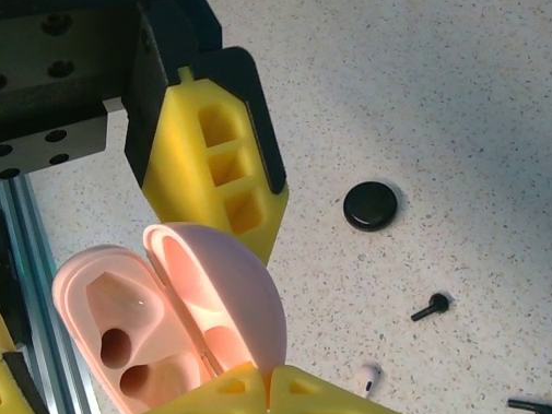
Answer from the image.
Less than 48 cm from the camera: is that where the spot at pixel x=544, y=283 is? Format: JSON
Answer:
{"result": true}
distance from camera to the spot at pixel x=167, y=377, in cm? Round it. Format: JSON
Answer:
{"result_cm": 10}
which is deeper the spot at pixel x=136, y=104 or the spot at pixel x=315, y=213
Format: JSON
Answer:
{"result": "spot at pixel x=315, y=213"}
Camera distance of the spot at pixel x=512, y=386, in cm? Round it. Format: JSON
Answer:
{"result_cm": 32}
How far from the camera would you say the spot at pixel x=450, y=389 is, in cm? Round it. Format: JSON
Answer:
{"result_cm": 32}
